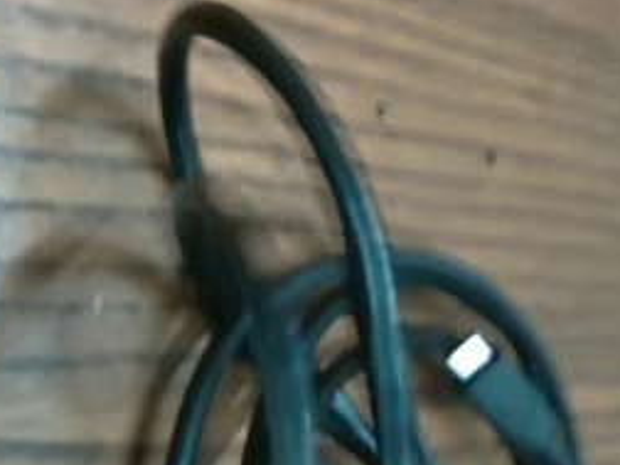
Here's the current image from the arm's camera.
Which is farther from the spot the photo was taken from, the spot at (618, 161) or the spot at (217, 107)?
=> the spot at (618, 161)
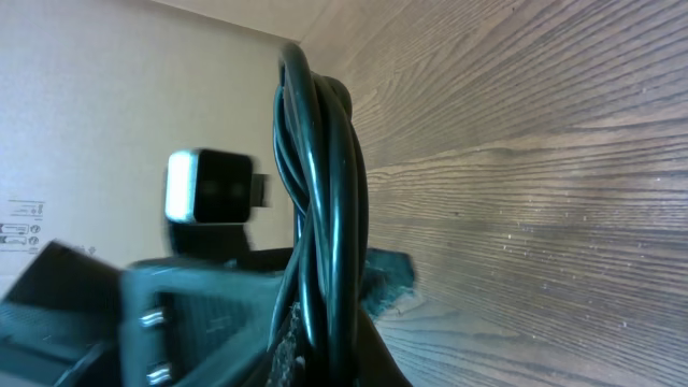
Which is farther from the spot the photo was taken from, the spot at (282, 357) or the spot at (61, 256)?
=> the spot at (61, 256)
